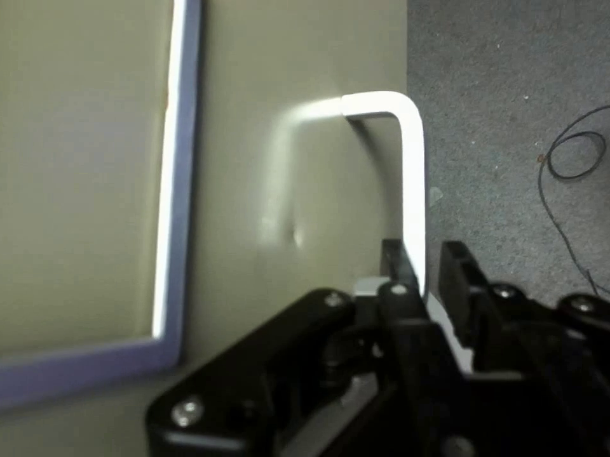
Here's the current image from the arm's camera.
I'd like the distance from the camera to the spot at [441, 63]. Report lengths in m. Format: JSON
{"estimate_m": 1.4}
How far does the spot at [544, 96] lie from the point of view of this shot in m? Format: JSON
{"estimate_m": 1.2}
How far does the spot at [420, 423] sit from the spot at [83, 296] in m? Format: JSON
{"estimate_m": 0.1}
